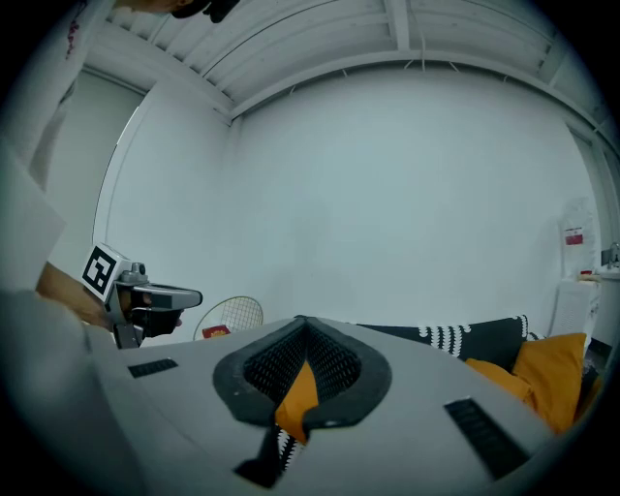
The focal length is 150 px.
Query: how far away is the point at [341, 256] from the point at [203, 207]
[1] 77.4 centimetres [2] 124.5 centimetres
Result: 2
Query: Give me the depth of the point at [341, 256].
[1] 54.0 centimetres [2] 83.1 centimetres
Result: 2
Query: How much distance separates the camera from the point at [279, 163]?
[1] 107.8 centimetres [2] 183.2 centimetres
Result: 1
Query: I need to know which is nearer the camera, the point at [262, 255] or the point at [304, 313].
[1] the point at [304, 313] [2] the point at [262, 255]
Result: 1
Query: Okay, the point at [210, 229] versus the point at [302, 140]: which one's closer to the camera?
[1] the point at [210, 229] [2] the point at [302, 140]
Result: 2
